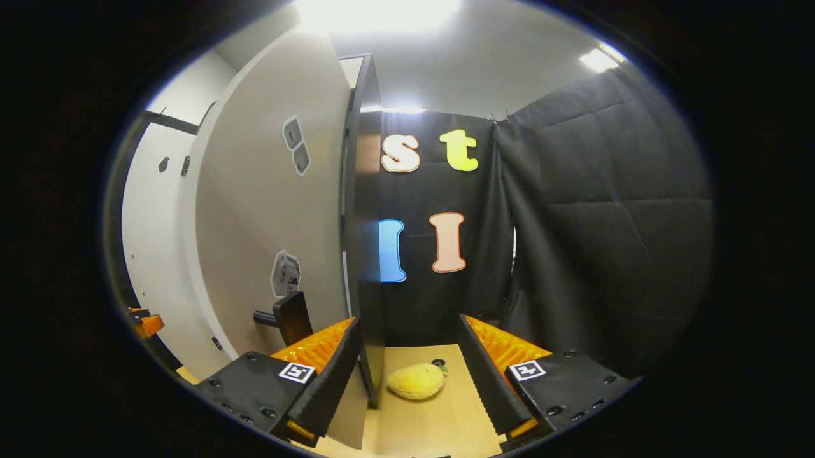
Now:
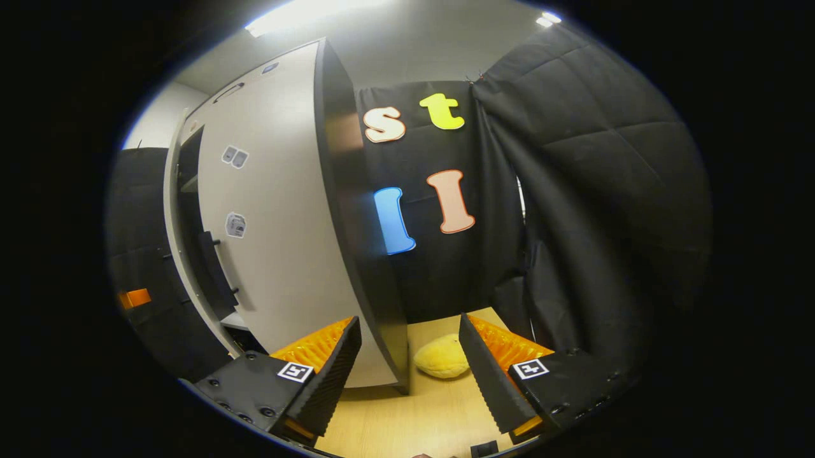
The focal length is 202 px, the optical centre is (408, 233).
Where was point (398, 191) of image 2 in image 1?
[401, 224]
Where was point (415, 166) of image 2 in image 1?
[421, 203]
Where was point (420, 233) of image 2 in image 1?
[412, 267]
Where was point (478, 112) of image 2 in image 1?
[493, 156]
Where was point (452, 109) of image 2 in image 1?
[469, 149]
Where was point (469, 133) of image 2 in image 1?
[480, 177]
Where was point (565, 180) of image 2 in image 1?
[560, 241]
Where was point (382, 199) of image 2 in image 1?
[385, 230]
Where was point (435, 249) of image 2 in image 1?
[423, 284]
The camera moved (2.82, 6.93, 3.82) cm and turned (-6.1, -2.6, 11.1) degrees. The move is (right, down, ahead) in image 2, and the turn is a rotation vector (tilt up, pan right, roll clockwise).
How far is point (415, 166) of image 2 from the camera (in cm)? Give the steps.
Same point in image 1: (421, 203)
Lens distortion: too large to triangulate
Depth by eye ≈ 82.1 cm
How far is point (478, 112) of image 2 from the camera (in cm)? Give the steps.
Same point in image 1: (493, 156)
Lens distortion: too large to triangulate
Depth by eye ≈ 82.7 cm
